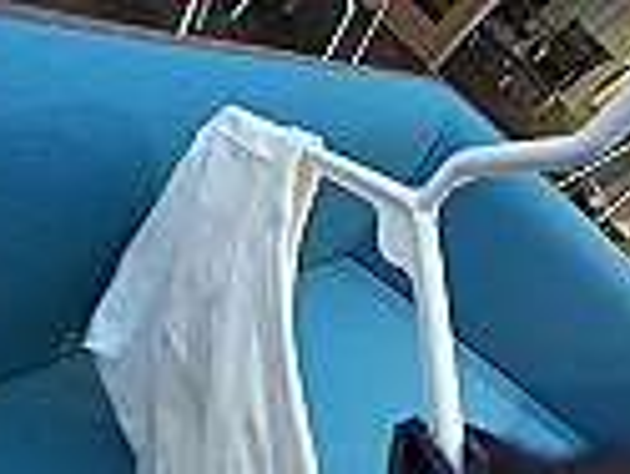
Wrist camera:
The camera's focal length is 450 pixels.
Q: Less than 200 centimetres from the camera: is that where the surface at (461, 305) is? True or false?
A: true
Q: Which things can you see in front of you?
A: I can see a white hanger, a piece of pale fabric, a blue upholstered seat, and something dark at the bottom edge.
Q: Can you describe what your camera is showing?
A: A white hanger with a pale piece of fabric hanging from one arm is held in front of a blue upholstered seat, with a dark object at the bottom edge.
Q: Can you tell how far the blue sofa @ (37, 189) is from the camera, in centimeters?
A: 32.7
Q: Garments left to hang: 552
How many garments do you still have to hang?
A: I still have 552 garments to hang.
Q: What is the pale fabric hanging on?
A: The pale fabric is hanging on one arm of a white hanger.
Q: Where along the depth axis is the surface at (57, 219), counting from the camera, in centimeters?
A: 35.6
